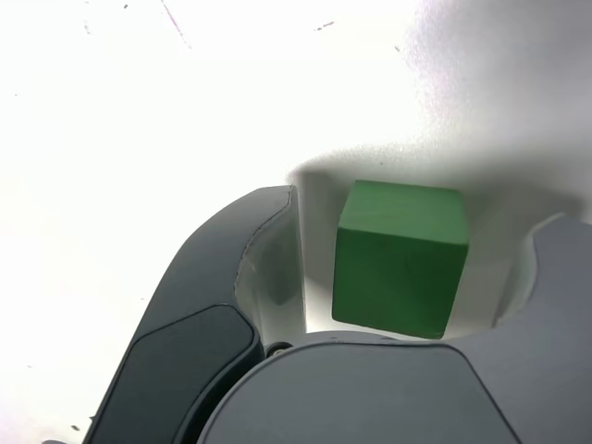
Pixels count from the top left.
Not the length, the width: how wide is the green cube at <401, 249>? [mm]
37 mm.

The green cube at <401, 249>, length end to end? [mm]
55 mm.

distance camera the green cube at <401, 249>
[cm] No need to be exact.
11 cm.

